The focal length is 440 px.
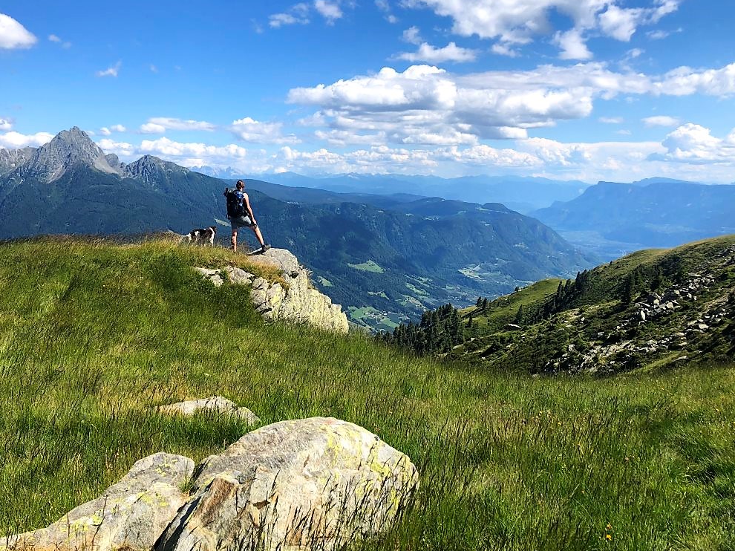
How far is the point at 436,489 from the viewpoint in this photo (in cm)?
389

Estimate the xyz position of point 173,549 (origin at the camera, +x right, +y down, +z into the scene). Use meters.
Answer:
(-1.31, 1.85, 2.85)

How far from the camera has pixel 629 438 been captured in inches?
238

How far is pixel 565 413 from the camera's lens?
7744mm

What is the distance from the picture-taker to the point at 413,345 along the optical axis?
1741 cm

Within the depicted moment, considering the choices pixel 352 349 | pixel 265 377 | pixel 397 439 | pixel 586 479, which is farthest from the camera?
pixel 352 349

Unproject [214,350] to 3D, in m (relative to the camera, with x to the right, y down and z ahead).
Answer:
(-3.66, 1.80, 10.25)

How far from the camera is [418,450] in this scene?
200 inches

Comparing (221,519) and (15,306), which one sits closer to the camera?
(221,519)

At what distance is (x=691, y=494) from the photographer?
4650 mm

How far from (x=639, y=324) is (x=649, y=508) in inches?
2405

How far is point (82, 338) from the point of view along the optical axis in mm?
9189

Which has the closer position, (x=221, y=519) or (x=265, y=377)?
(x=221, y=519)

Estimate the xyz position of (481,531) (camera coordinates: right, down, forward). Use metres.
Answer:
(0.89, 2.01, 3.41)

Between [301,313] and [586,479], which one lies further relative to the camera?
[301,313]

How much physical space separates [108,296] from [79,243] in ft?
15.6

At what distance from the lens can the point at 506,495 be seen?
4.01 metres

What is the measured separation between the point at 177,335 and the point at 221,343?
3.63 ft

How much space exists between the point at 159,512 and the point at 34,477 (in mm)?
1795

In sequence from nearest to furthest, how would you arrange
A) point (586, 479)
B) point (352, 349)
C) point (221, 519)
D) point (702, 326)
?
point (221, 519)
point (586, 479)
point (352, 349)
point (702, 326)

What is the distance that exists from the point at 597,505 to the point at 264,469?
10.1 ft

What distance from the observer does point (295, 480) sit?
11.3ft

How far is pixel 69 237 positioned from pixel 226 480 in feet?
53.7
